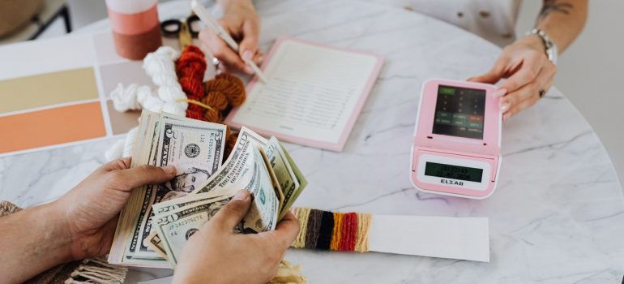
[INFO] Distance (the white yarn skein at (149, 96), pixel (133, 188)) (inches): 6.3
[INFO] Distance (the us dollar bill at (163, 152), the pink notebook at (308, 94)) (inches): 8.4
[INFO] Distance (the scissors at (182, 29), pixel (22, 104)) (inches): 8.1
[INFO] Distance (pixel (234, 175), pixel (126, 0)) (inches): 10.9
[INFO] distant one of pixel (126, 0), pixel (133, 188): pixel (126, 0)
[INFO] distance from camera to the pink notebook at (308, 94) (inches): 41.7
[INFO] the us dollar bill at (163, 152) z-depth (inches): 35.7
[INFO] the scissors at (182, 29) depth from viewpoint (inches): 44.5
